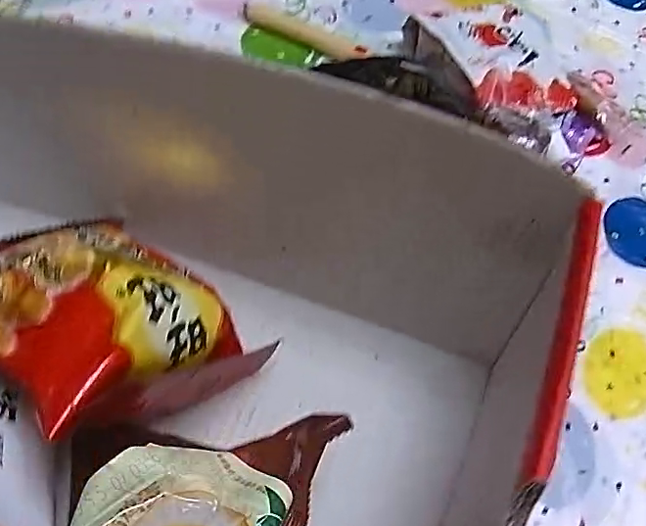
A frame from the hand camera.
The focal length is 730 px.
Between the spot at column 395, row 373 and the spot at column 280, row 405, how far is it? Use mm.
around 48 mm

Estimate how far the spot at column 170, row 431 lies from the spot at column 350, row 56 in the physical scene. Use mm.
around 225 mm

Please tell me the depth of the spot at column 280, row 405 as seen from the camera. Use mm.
around 273 mm

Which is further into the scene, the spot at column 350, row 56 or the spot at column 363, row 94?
the spot at column 350, row 56

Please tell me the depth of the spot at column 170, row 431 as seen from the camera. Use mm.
around 261 mm

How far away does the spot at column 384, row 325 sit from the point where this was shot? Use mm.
around 295 mm

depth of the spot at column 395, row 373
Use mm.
around 285 mm

